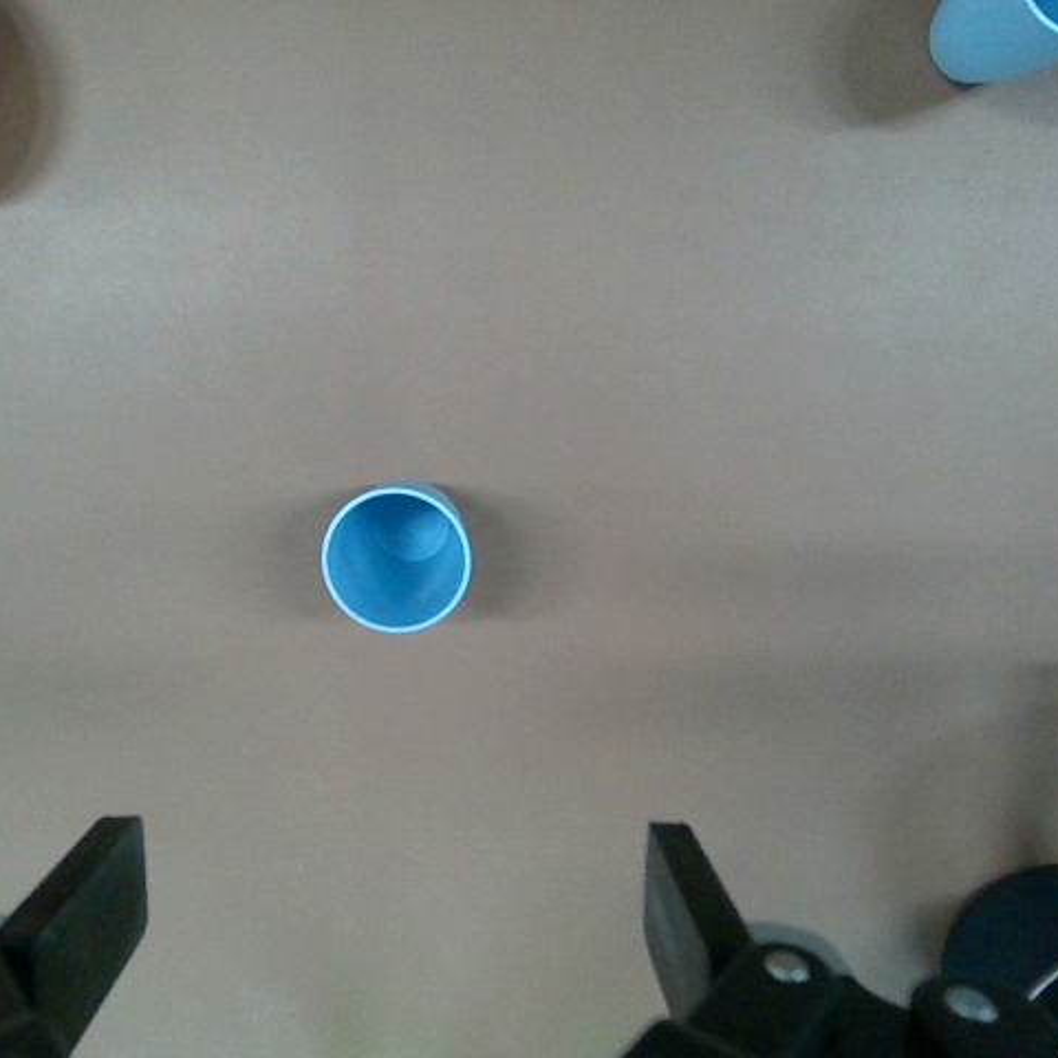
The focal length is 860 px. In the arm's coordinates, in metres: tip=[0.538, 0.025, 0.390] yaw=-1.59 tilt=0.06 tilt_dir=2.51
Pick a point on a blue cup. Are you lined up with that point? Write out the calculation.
Blue cup: pixel (397, 556)
Going straight down, the gripper lands at: (456, 537)
Error right in the image ~ -0.041 m
Error up in the image ~ -0.022 m
Image right, in the arm's axes = (cos(yaw), sin(yaw)) = (cos(-1.59), sin(-1.59)) = (-0.019, -1.000)
Image up, in the arm's axes = (-sin(yaw), cos(yaw)) = (1.000, -0.019)
Move = error right * image right + error up * image up = -0.041 * (-0.019, -1.000) + (-0.022) * (1.000, -0.019) = (-0.021, 0.041) m
Target = tip + move = (0.538, 0.025) + (-0.021, 0.041) = (0.517, 0.066) m
Distance to move = sqrt((-0.021)**2 + 0.041**2) = 0.046 m
Lined up (within 0.02 m)? 0.046 >= 0.02, so no
